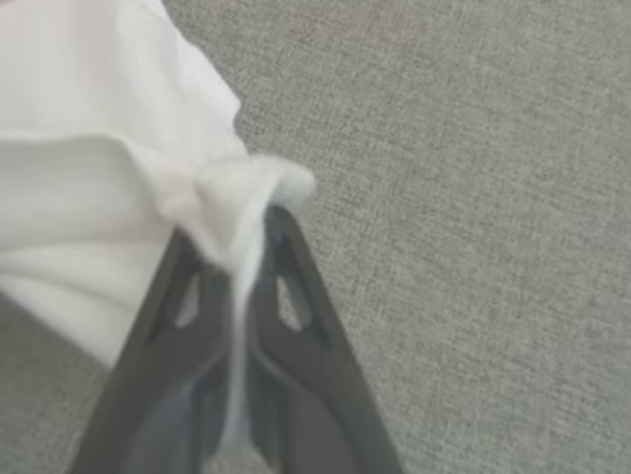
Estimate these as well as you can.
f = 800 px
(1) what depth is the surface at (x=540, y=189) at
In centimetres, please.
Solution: approx. 19.5 centimetres
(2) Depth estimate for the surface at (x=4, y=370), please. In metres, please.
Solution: approx. 0.151 metres
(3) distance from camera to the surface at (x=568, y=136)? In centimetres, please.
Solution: approx. 20.6 centimetres
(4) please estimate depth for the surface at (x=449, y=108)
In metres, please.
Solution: approx. 0.203 metres
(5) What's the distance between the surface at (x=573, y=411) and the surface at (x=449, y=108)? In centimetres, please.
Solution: approx. 7.5 centimetres
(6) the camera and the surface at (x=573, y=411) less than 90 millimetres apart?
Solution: no
